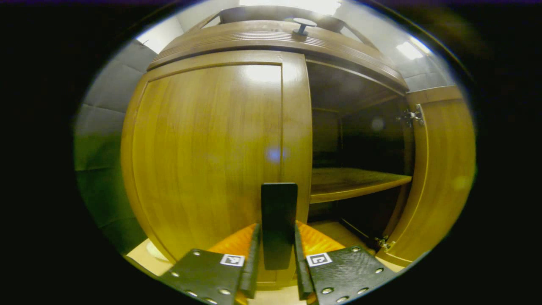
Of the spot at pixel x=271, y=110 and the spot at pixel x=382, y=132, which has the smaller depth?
spot at pixel x=271, y=110
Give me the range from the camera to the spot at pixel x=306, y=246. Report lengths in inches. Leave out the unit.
2.9
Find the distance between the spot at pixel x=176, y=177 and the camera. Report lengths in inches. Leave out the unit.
5.6
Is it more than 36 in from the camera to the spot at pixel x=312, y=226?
Nope
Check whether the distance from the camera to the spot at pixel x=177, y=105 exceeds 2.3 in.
Yep
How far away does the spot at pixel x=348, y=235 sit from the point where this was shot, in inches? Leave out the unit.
14.0
